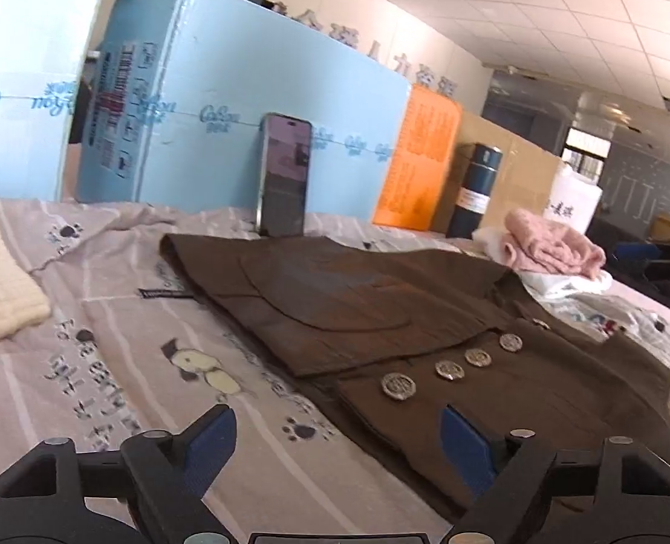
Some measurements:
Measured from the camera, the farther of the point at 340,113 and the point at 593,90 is the point at 593,90.
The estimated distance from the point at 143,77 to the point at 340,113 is 29 cm.
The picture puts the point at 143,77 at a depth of 39 cm.
